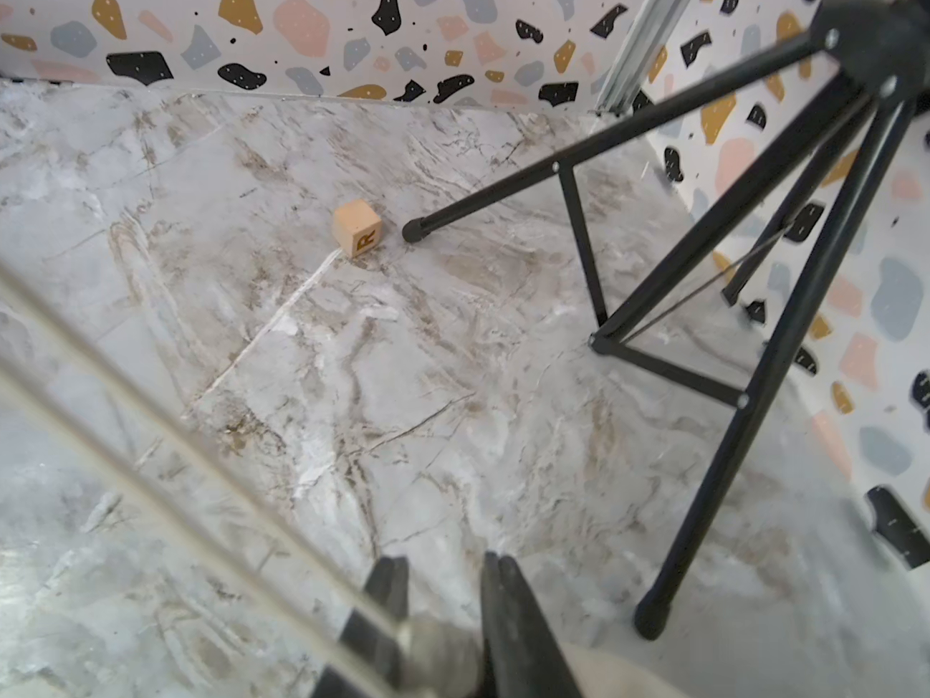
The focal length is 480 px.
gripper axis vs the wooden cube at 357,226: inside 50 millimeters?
Nope.

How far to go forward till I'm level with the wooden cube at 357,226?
313 millimeters.

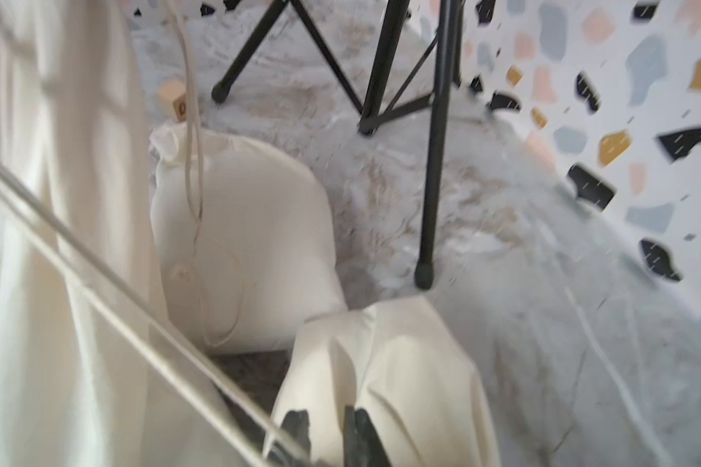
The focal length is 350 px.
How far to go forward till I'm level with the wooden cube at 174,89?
357 millimeters.

